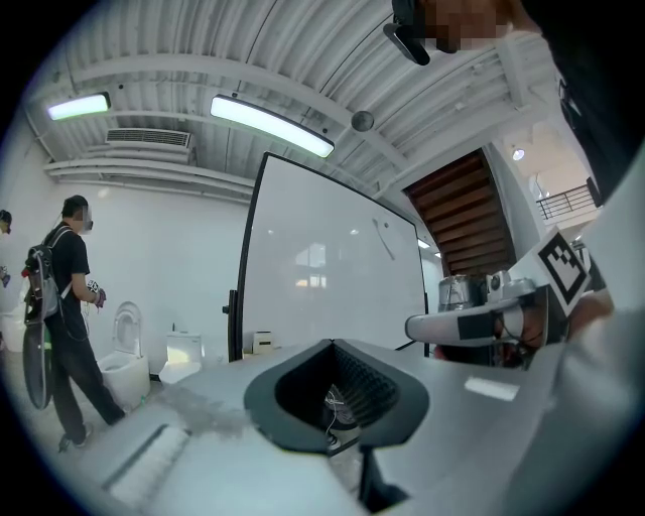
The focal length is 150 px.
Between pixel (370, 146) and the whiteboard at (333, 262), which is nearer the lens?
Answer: The whiteboard at (333, 262).
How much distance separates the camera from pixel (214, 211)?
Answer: Around 171 cm.
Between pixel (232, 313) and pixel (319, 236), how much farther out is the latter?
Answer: Around 22 cm.
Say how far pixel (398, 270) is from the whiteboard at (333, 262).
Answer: Around 45 cm.
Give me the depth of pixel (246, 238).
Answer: Around 42 cm.
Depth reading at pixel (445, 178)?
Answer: Around 159 cm.
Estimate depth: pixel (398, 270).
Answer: Around 81 cm.
